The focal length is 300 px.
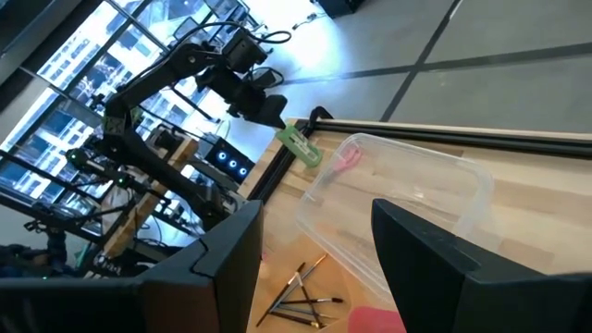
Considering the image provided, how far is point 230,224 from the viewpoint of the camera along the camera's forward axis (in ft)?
0.272

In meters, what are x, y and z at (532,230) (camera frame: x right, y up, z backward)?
(0.316, -0.088, -0.396)

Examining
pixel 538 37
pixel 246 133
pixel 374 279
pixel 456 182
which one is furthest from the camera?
pixel 246 133

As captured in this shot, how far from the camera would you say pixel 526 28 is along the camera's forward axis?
1689mm

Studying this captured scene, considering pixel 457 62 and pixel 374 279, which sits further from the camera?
pixel 457 62

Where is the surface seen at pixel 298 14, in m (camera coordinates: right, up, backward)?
(0.056, 2.194, -4.394)

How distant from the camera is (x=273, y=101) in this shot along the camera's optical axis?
0.630 meters

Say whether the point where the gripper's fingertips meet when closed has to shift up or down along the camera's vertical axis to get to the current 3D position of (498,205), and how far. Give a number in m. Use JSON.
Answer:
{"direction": "down", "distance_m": 0.043}

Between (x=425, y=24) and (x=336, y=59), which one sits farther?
(x=336, y=59)

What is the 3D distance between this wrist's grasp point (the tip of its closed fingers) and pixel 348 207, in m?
0.548

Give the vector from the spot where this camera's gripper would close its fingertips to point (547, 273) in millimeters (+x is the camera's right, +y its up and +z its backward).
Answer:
(296, -114, -252)

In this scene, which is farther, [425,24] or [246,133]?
[246,133]

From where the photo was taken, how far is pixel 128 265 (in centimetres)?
167.1

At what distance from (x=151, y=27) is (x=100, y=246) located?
11.949 ft

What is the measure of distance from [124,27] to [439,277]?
502.1cm

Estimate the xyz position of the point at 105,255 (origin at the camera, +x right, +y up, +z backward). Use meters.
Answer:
(-0.990, -0.480, -1.568)

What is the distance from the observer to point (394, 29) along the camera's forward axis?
8.767 feet

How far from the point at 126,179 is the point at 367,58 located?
214.6cm

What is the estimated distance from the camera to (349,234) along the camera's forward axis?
59.9 cm

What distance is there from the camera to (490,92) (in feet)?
5.260

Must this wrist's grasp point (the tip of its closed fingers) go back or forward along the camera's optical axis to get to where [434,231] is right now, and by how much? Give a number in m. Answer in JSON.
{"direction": "back", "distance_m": 0.031}

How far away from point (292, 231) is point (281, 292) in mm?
142

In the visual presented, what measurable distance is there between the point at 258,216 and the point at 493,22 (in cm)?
239.0

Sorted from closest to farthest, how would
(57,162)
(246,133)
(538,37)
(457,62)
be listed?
(538,37) < (457,62) < (246,133) < (57,162)

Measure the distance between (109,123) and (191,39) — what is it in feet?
0.760

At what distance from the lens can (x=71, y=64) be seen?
3831 mm

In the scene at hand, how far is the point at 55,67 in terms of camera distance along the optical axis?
3.760 metres
